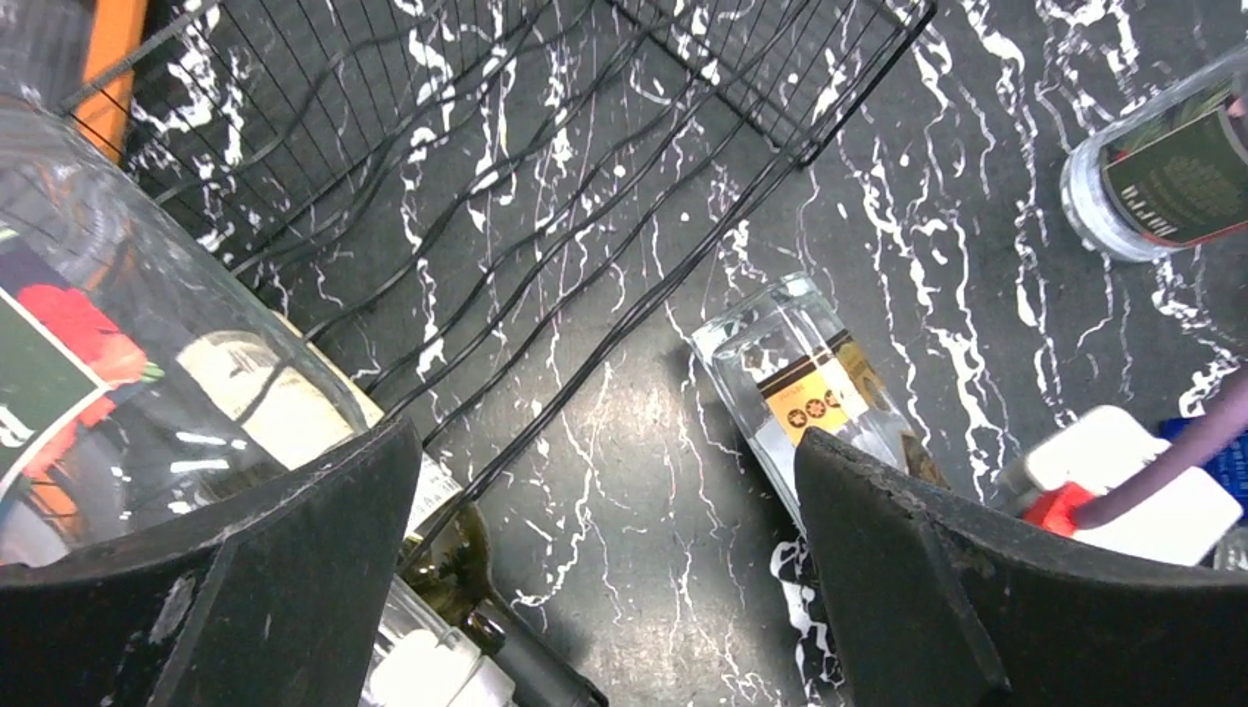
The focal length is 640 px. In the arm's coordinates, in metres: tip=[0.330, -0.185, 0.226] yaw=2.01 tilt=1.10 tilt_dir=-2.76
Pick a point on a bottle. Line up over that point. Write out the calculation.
Bottle: pixel (782, 357)
Where the gripper would land: (559, 471)
Error right in the image ≈ 0.102 m
Error up in the image ≈ 0.053 m
Image right, in the arm's axes = (cos(yaw), sin(yaw)) = (cos(2.01), sin(2.01)) = (-0.425, 0.905)
Image up, in the arm's axes = (-sin(yaw), cos(yaw)) = (-0.905, -0.425)
Move = error right · image right + error up · image up = 0.102 · (-0.425, 0.905) + 0.053 · (-0.905, -0.425) = (-0.091, 0.070) m
Target = tip + move = (0.330, -0.185) + (-0.091, 0.070) = (0.239, -0.115) m
Distance to move = √((-0.091)² + 0.070²) = 0.115 m
Already lined up (within 0.02 m)? 0.115 ≥ 0.02, so no
